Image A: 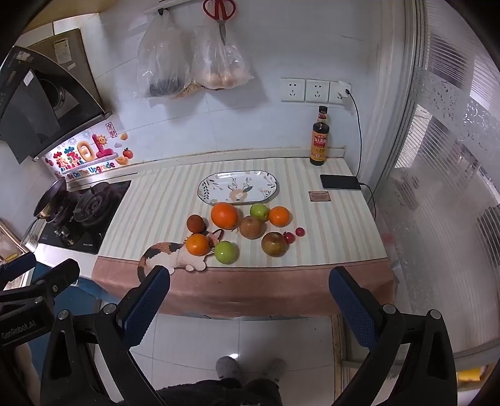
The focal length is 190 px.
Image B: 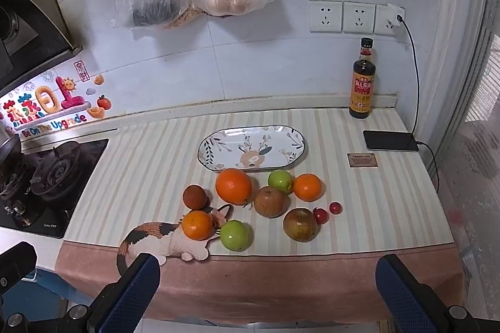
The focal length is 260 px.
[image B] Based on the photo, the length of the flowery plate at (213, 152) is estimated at 28.3 centimetres.
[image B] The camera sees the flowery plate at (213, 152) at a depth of 69.1 centimetres.
